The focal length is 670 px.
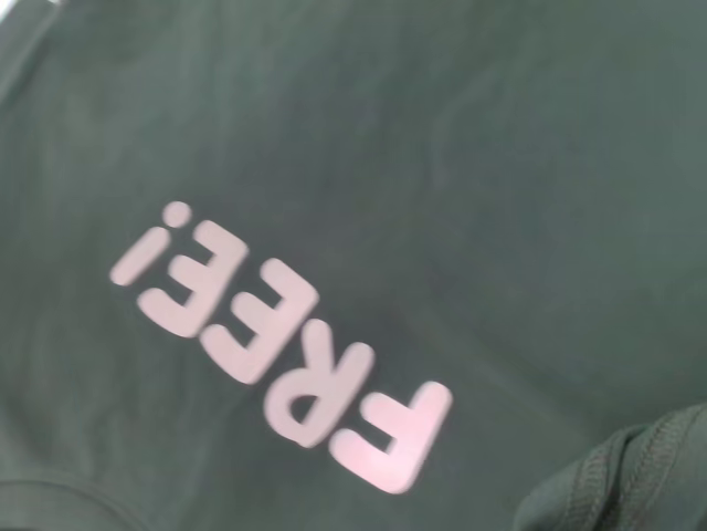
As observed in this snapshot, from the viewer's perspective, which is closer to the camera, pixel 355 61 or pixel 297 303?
pixel 297 303

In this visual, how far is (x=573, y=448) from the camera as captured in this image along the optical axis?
25.0 cm

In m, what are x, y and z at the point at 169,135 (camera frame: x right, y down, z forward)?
(-0.103, -0.072, 0.365)

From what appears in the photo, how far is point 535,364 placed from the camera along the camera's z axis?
10.54 inches

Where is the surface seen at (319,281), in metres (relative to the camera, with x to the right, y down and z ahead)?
(-0.018, 0.006, 0.306)

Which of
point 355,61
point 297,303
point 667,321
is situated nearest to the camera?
point 667,321

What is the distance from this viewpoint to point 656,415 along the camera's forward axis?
0.25m

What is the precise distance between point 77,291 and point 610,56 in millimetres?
283

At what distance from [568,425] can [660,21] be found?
0.20m

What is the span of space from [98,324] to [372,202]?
145mm

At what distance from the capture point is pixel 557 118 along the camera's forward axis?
0.31m

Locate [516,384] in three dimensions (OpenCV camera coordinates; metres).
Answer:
(0.062, 0.046, 0.266)

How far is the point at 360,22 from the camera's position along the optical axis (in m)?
0.37

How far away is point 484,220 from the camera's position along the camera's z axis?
300 millimetres

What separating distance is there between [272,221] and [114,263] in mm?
84

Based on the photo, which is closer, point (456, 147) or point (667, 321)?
point (667, 321)

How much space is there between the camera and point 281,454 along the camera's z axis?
27.8 centimetres

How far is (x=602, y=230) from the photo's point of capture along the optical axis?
285 millimetres

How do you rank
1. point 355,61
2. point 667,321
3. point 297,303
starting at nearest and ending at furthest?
point 667,321
point 297,303
point 355,61

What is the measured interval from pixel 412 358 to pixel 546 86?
0.483 feet

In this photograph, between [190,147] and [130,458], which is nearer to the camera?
[130,458]

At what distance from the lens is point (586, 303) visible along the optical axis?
273 mm

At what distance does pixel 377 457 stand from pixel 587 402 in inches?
3.31
